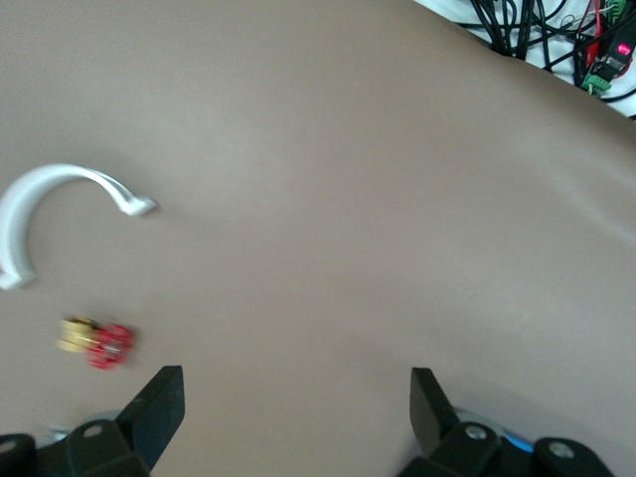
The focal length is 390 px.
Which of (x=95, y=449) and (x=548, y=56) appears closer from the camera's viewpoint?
(x=95, y=449)

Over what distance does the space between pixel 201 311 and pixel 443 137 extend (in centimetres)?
34.9

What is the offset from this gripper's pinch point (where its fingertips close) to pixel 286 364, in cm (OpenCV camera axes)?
(-3.1, 8.2, 29.4)

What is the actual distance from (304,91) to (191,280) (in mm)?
258

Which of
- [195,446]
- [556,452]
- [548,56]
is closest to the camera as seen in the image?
[556,452]

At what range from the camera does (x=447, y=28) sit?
1.430ft

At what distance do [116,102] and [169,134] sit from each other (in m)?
0.073

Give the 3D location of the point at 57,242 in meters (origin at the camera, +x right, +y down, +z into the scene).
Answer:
(-0.317, 0.000, 0.458)

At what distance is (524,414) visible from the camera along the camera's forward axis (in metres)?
0.455

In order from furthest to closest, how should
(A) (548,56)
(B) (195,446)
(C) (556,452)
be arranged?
(B) (195,446), (A) (548,56), (C) (556,452)

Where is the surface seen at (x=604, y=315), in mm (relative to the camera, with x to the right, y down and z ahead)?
(332, 85, 447)

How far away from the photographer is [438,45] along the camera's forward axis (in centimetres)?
43.7

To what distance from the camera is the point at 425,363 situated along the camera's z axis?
454 millimetres

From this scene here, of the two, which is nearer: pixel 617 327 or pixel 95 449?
pixel 95 449

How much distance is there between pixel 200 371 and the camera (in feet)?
1.512

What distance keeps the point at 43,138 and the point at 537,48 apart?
0.582 meters

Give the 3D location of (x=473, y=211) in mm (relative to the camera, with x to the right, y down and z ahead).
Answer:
(176, -37, 445)

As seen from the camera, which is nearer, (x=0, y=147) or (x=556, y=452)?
(x=556, y=452)

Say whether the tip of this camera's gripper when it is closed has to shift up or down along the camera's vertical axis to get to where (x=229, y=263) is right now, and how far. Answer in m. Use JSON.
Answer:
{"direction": "up", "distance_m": 0.037}

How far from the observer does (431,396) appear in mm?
126

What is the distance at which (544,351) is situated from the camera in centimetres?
45.1

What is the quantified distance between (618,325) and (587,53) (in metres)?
0.312

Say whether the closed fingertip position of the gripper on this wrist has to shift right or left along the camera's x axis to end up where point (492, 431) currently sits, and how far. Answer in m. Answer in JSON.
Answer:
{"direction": "right", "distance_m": 0.057}

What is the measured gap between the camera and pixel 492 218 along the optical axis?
1.459 ft

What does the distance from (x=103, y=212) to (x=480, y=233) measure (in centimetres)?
44.4

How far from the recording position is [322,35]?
0.440 m

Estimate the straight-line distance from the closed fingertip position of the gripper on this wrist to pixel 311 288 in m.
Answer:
0.289
